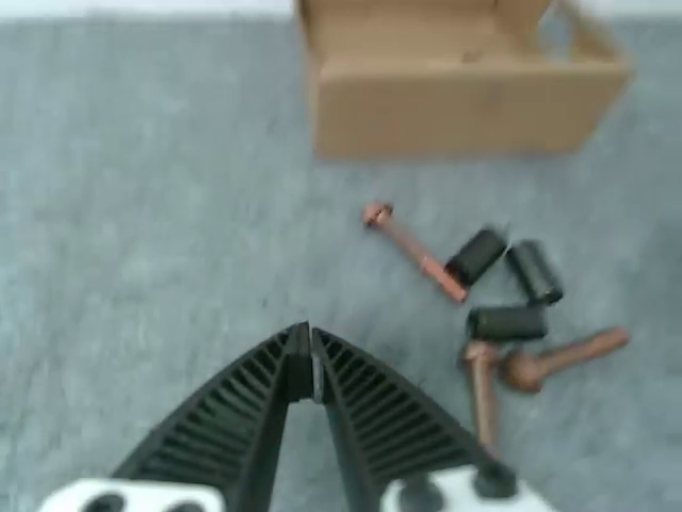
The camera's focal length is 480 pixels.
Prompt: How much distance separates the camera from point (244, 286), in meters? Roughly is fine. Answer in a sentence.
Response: The z-distance from the camera to point (244, 286) is 0.25 meters.

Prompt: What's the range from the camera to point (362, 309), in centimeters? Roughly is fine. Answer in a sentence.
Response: In this image, the depth of point (362, 309) is roughly 25 centimeters.

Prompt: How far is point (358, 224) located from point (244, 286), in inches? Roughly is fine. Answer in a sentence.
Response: Point (244, 286) lies at a distance from point (358, 224) of about 3 inches.

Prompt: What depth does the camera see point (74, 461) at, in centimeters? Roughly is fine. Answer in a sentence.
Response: Looking through the camera, point (74, 461) is about 20 centimeters away.

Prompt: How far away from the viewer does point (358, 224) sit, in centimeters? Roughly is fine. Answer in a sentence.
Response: From where the picture was taken, point (358, 224) is about 28 centimeters away.

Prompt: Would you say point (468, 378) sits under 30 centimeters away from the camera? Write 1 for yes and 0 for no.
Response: 1

